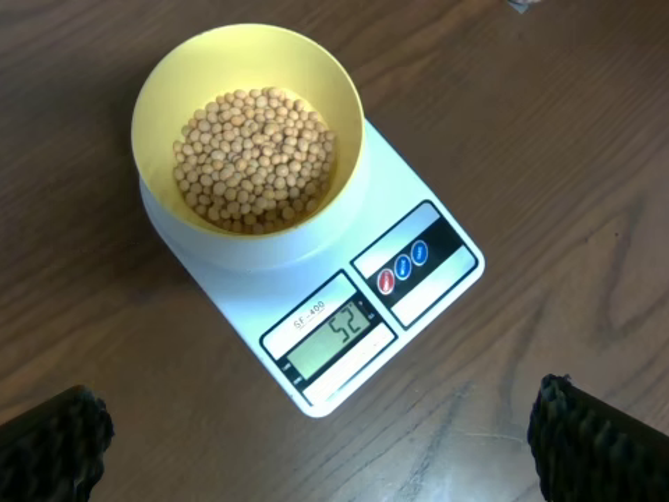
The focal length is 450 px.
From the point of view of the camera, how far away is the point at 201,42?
0.790 feet

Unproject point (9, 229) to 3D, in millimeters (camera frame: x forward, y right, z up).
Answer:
(291, -216, 14)

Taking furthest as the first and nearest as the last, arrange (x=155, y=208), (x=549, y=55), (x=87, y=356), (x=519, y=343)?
1. (x=549, y=55)
2. (x=519, y=343)
3. (x=87, y=356)
4. (x=155, y=208)

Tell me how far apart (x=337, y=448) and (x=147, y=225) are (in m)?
0.190

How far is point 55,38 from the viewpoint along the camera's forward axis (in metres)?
0.324

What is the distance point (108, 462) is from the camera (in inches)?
10.48

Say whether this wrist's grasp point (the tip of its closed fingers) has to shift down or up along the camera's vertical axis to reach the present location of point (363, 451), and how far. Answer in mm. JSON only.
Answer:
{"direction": "down", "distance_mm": 90}

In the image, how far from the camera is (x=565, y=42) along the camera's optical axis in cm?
36.2

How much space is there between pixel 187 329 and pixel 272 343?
6.0 centimetres

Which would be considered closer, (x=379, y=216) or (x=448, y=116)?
(x=379, y=216)

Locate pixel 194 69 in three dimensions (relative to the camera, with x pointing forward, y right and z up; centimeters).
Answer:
(25.0, -7.9, 10.2)

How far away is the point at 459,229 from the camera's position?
0.299 metres

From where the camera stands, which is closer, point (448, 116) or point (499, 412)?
point (499, 412)

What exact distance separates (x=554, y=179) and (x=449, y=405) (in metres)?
0.179

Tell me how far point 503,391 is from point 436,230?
4.46 inches

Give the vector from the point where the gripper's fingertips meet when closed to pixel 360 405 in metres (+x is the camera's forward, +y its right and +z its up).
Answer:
(0.191, 0.020, -0.064)

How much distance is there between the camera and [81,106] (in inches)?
12.36

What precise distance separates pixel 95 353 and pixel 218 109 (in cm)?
17.0

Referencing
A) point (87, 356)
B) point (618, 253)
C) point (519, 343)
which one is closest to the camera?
point (87, 356)

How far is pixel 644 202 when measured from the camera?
0.336 meters

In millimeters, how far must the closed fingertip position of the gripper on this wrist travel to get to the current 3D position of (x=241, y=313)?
182

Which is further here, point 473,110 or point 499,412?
point 473,110

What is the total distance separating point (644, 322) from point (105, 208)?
377mm

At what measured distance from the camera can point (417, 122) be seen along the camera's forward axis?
334 millimetres

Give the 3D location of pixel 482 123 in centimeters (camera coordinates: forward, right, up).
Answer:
(33.9, 11.0, 9.5)

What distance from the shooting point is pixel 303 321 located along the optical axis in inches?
10.81

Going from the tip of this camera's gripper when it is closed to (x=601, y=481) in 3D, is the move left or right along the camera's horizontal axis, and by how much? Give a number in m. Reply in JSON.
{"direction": "right", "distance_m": 0.049}
